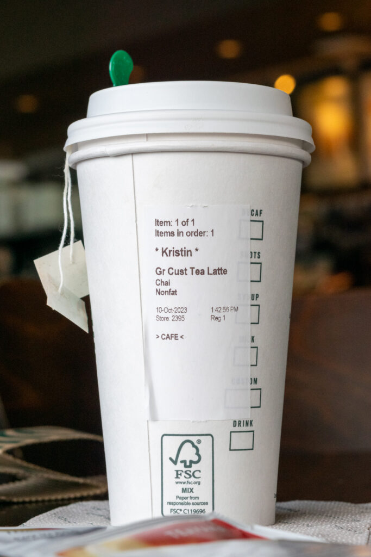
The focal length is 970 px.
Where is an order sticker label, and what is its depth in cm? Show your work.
Pixel: (195, 310)
Edge pixels: (192, 206), (199, 419)
Apparent size = sqrt((199 - 192)^2 + (419 - 206)^2) = 213 px
Physical size: about 7.5 cm
Distance from the camera = focal length * physical size / apparent size = 970 * 7.5 / 213 = 34.2 cm
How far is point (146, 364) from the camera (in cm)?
34.4
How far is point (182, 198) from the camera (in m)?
0.340
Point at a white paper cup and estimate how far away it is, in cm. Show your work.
Pixel: (152, 279)
Edge pixels: (189, 82), (192, 513)
Apparent size = sqrt((192 - 189)^2 + (513 - 82)^2) = 431 px
Physical size: about 15.4 cm
Distance from the camera = focal length * physical size / apparent size = 970 * 15.4 / 431 = 34.7 cm
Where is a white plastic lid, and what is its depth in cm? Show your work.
Pixel: (190, 111)
Edge pixels: (68, 128), (307, 123)
Apparent size = sqrt((307 - 68)^2 + (128 - 123)^2) = 239 px
Physical size: about 8.5 cm
Distance from the camera = focal length * physical size / apparent size = 970 * 8.5 / 239 = 34.5 cm
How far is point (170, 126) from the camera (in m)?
0.336
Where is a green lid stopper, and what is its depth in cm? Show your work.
Pixel: (120, 68)
Edge pixels: (119, 85), (121, 50)
Apparent size = sqrt((121 - 119)^2 + (85 - 50)^2) = 35 px
Physical size: about 1.3 cm
Distance from the camera = focal length * physical size / apparent size = 970 * 1.3 / 35 = 36.0 cm
